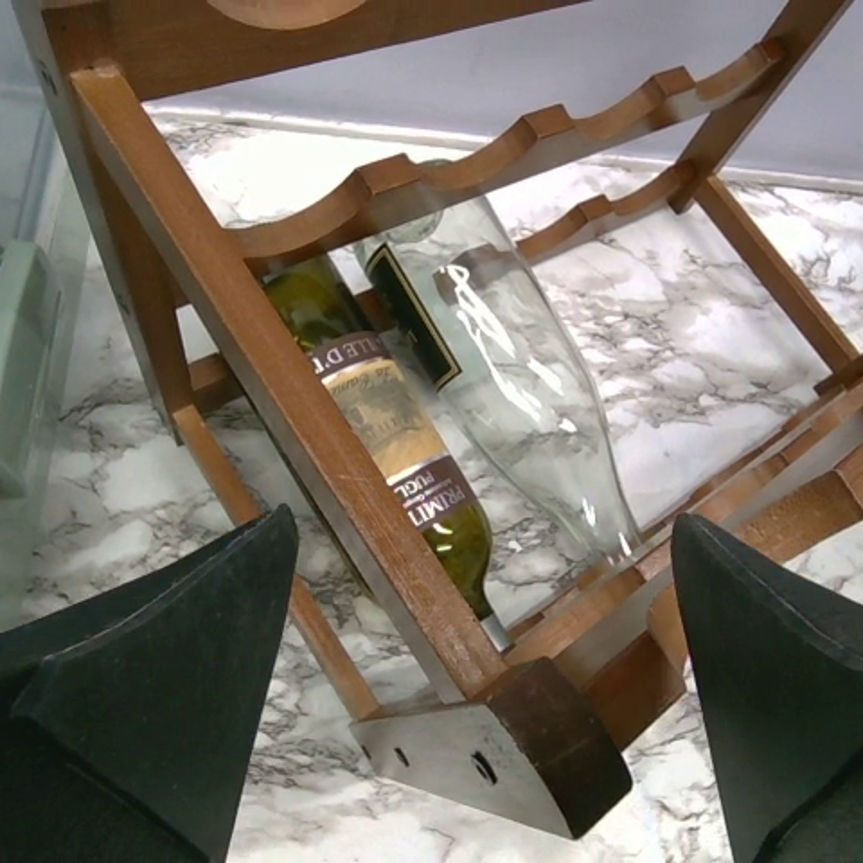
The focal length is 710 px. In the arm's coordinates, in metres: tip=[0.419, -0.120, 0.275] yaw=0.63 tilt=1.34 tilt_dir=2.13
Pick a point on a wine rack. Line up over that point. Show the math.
Wine rack: at (518, 736)
Where the gripper would land: (361, 668)
Error right in the picture ≈ 0.009 m
Error up in the picture ≈ -0.040 m
Picture right, in the arm's axes = (cos(yaw), sin(yaw)) = (cos(0.63), sin(0.63)) = (0.808, 0.589)
Picture up, in the arm's axes = (-sin(yaw), cos(yaw)) = (-0.589, 0.808)
Move = error right × picture right + error up × picture up = 0.009 × (0.808, 0.589) + (-0.040) × (-0.589, 0.808) = (0.031, -0.027) m
Goal = tip + move = (0.419, -0.120) + (0.031, -0.027) = (0.450, -0.147) m
Length of the move = √(0.031² + (-0.027)²) = 0.041 m
Already lined up (within 0.02 m)? 0.041 ≥ 0.02, so no
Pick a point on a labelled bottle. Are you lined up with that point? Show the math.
Labelled bottle: at (475, 315)
Where the gripper would land: (361, 668)
Error right in the picture ≈ 0.039 m
Error up in the picture ≈ 0.181 m
Picture right, in the arm's axes = (cos(yaw), sin(yaw)) = (cos(0.63), sin(0.63)) = (0.808, 0.589)
Picture up, in the arm's axes = (-sin(yaw), cos(yaw)) = (-0.589, 0.808)
Move = error right × picture right + error up × picture up = 0.039 × (0.808, 0.589) + 0.181 × (-0.589, 0.808) = (-0.075, 0.169) m
Goal = tip + move = (0.419, -0.120) + (-0.075, 0.169) = (0.344, 0.049) m
Length of the move = √((-0.075)² + 0.169²) = 0.185 m
Lined up (within 0.02 m)? 0.185 ≥ 0.02, so no
